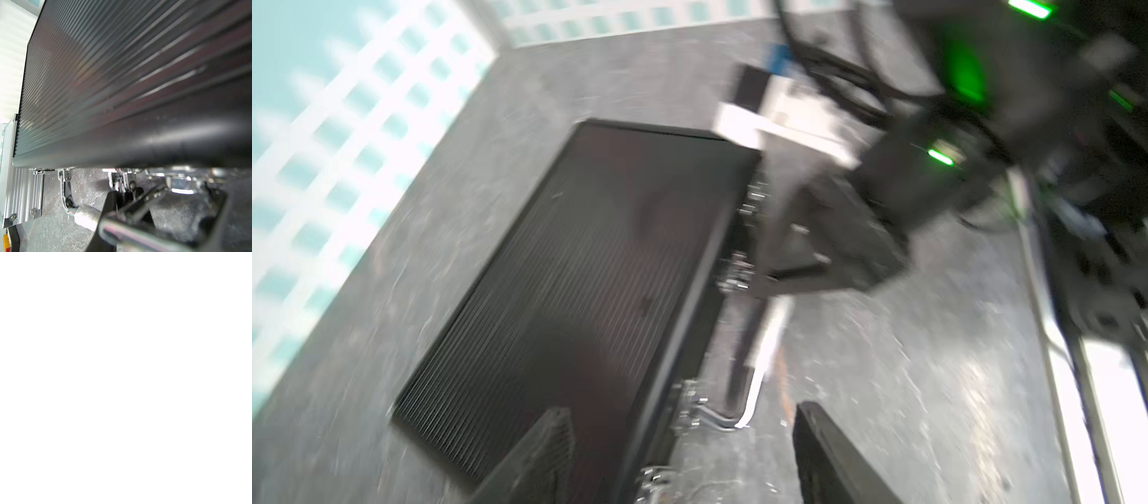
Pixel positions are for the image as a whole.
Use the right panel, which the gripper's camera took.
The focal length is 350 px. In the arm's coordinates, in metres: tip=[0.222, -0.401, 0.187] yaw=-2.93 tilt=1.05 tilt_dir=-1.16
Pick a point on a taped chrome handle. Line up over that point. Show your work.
Taped chrome handle: at (761, 357)
Going straight down, the gripper lands at: (763, 444)
Gap right in the image ≈ 0.004 m
Gap up in the image ≈ 0.054 m
Image right, in the arm's axes = (cos(yaw), sin(yaw)) = (cos(-2.93), sin(-2.93)) = (-0.978, -0.210)
Image up, in the arm's axes = (-sin(yaw), cos(yaw)) = (0.210, -0.978)
Move = gap right × image right + gap up × image up = 0.004 × (-0.978, -0.210) + 0.054 × (0.210, -0.978) = (0.007, -0.054) m
Target = tip + move = (0.222, -0.401) + (0.007, -0.054) = (0.229, -0.455) m
Length of the move = √(0.007² + (-0.054)²) = 0.054 m
Lined up before the move (within 0.02 m)? 0.054 ≥ 0.02, so no
